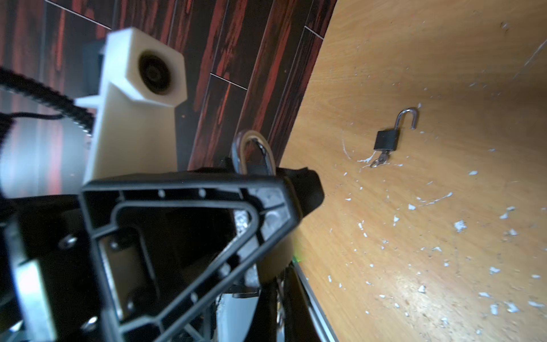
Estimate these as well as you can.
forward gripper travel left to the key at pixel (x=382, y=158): 0.206 metres.
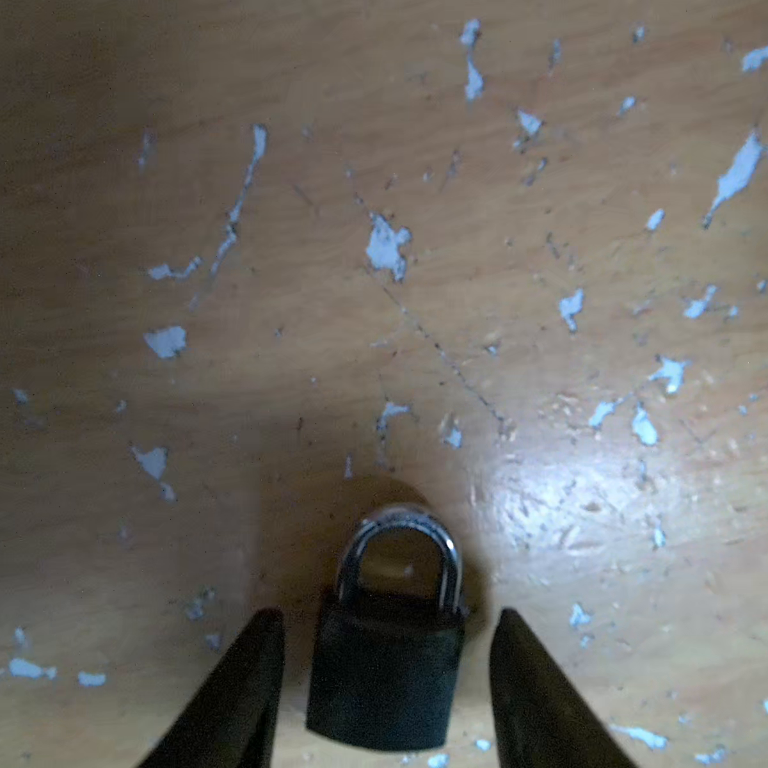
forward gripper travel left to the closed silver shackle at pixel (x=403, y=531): 0.013 metres.
